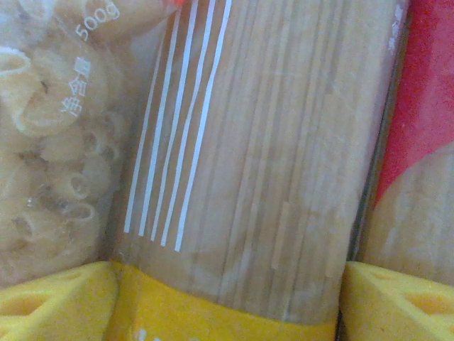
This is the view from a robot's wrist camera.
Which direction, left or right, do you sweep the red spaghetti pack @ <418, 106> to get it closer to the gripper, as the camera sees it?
left
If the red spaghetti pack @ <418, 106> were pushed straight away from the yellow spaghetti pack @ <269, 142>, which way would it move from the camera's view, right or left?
right
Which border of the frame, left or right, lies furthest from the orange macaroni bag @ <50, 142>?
right
